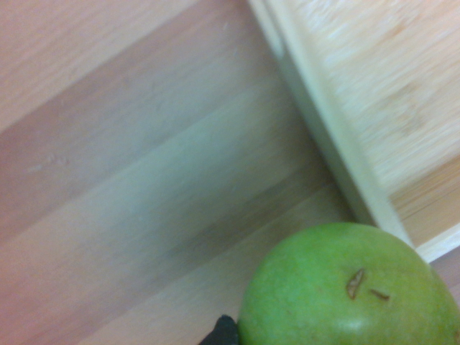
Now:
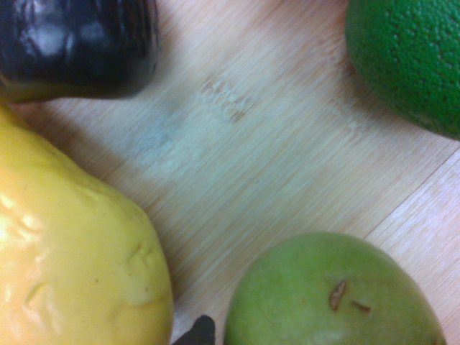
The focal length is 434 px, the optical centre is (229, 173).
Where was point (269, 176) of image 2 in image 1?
out of view
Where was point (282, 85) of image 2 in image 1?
out of view
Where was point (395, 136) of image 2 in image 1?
out of view
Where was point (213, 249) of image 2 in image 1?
out of view
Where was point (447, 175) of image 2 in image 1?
out of view
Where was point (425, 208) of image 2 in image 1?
out of view
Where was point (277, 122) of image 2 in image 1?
out of view
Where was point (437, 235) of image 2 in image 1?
out of view
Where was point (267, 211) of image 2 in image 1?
out of view
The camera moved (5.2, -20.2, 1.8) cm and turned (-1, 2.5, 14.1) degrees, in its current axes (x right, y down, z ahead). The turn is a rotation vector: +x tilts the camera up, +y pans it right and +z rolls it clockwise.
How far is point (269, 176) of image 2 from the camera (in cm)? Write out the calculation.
Same point in image 1: out of view, so can't triangulate
Estimated depth ≈ 15.1 cm
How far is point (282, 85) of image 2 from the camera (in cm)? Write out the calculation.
Same point in image 1: out of view, so can't triangulate
Estimated depth ≈ 14.6 cm
